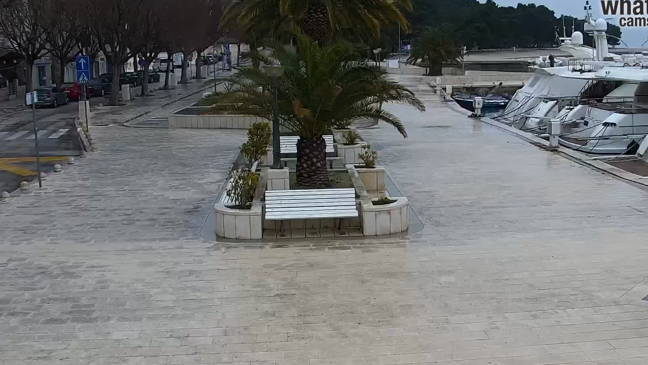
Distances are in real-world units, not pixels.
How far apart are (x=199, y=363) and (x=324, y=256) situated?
3932 mm

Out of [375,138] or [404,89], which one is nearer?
[404,89]

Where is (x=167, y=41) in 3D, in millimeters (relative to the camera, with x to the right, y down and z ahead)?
(-10202, -9167, 50423)

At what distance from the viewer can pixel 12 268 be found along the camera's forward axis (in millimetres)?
10322

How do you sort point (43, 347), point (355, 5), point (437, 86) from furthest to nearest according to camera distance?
1. point (437, 86)
2. point (355, 5)
3. point (43, 347)

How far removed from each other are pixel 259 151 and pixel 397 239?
5.72 metres

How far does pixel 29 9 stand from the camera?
41.9 metres

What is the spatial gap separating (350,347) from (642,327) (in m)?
3.01

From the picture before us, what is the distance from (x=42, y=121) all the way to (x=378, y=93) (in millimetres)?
25225

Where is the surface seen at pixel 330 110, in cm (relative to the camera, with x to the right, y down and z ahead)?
(11, -119, 1282)

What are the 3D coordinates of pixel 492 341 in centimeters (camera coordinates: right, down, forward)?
(164, 155, 747)

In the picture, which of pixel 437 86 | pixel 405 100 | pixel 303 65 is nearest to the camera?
pixel 303 65

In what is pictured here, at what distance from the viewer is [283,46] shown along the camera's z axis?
522 inches

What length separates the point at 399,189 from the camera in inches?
626

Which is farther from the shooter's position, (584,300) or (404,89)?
(404,89)

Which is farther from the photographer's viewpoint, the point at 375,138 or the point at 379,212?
the point at 375,138

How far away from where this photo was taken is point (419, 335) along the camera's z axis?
7669 millimetres

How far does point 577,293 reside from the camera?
8957mm

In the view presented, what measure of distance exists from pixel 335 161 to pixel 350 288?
30.0 ft

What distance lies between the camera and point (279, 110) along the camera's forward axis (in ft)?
43.1

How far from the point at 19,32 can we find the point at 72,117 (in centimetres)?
1012

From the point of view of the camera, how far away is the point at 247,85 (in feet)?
43.9

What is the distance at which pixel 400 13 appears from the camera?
2315cm
